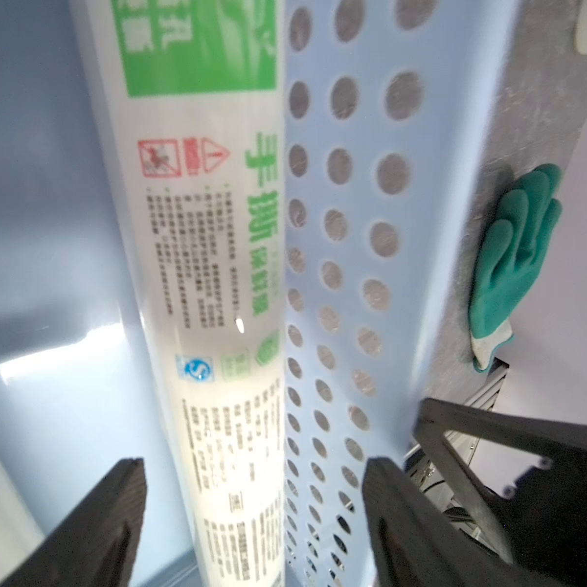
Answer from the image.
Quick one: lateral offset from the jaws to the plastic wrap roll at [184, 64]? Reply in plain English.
Roughly 0.5 in left.
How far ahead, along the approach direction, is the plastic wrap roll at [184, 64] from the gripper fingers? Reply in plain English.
About 0.4 in along the axis.
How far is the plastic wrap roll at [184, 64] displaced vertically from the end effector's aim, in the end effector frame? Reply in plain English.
Nudge it 3.8 in up.
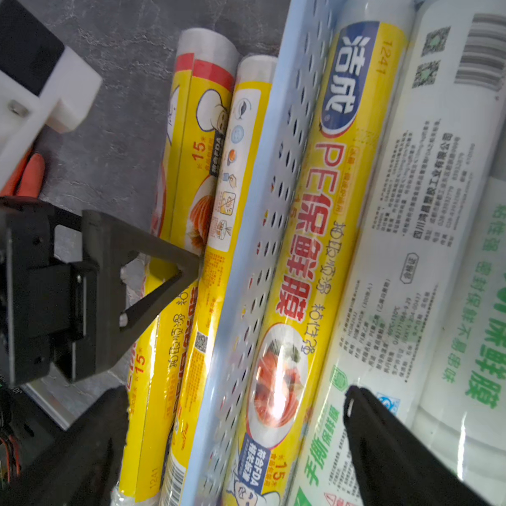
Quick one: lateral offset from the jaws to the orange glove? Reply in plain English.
Roughly 7.7 in left.
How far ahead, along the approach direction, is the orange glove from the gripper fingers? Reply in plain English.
About 7.6 in along the axis.
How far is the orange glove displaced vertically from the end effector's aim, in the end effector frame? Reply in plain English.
Nudge it 0.9 in up.
